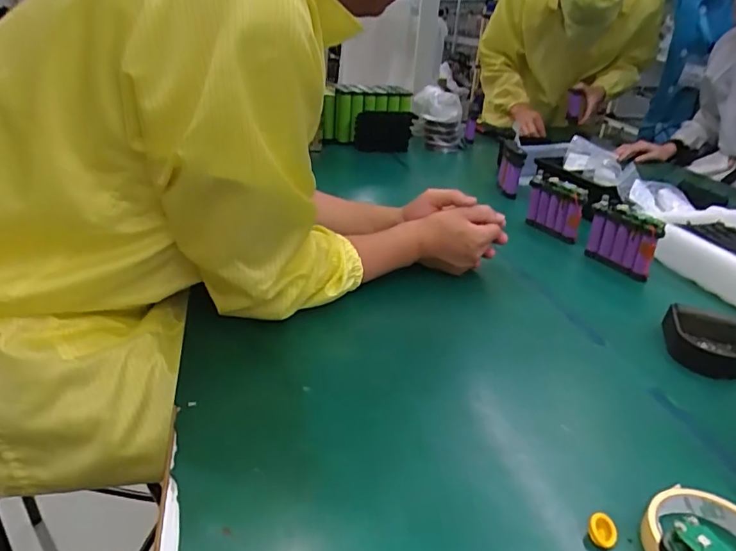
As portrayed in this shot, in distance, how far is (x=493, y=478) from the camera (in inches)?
15.96

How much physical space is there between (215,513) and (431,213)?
18.67 inches

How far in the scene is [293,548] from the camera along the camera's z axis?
34.3 centimetres

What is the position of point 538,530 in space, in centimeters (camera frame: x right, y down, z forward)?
(12.4, 18.6, 37.0)

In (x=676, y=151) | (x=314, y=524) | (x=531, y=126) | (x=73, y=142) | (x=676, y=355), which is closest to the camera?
(x=314, y=524)

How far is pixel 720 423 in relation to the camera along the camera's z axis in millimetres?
485

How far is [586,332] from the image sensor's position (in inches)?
24.52

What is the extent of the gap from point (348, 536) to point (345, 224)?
48.7 cm

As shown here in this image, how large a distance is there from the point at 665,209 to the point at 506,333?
1.670 feet

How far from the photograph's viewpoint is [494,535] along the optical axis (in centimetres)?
35.9

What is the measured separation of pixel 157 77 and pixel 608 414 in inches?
21.37

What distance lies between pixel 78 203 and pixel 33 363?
15.4 centimetres

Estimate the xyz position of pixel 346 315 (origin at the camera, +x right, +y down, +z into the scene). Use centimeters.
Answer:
(-2.6, 4.9, 62.3)

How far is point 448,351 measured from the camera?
0.56m

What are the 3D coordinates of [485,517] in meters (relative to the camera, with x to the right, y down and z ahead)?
(0.086, 0.178, 0.372)

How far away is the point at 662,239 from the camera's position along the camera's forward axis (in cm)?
71.9

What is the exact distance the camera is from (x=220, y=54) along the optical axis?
40.0 cm

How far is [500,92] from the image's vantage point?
1716 mm

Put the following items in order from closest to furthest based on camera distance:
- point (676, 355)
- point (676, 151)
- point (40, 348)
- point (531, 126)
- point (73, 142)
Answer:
point (73, 142), point (40, 348), point (676, 355), point (676, 151), point (531, 126)

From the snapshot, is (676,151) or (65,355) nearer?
(65,355)

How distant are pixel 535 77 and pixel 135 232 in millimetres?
1616

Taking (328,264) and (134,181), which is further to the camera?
(328,264)

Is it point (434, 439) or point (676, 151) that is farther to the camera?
point (676, 151)
